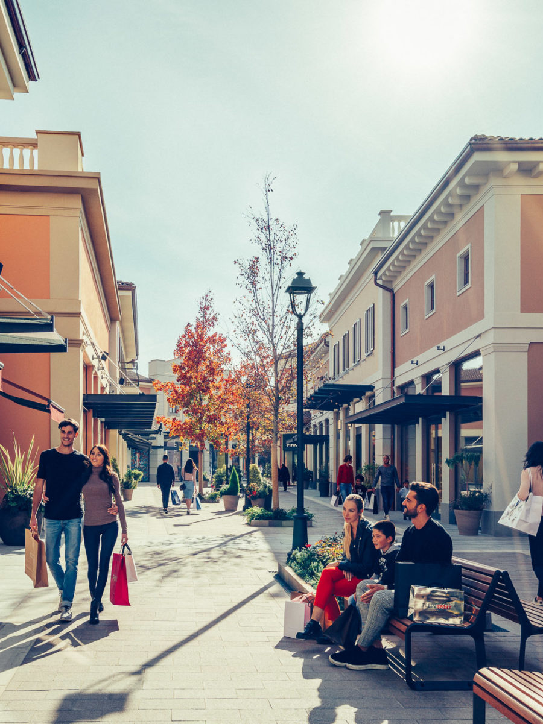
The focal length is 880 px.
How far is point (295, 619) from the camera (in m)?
7.215
